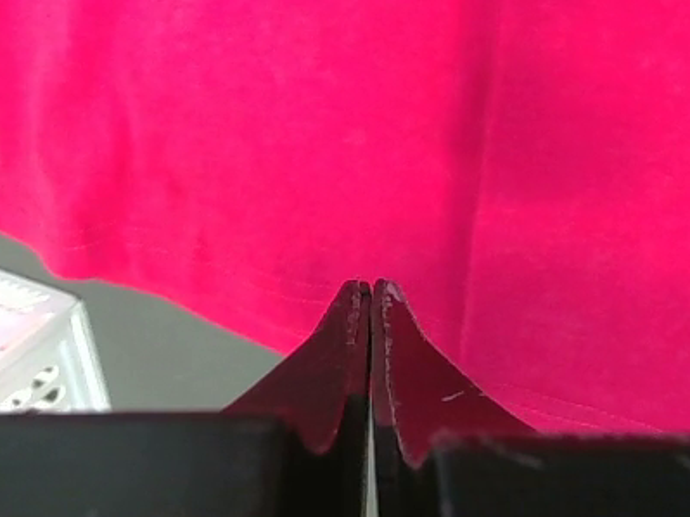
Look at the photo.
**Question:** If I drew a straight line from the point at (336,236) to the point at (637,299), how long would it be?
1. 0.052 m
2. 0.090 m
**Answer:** 2. 0.090 m

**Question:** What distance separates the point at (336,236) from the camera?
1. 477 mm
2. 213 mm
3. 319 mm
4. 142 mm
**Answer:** 2. 213 mm

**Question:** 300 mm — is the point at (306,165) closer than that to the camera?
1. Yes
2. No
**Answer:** 1. Yes

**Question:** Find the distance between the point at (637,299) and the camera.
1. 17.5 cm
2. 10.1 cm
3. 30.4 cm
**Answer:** 1. 17.5 cm

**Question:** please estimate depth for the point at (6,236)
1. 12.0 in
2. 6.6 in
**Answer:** 1. 12.0 in

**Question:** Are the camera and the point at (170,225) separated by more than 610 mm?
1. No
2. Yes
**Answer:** 1. No

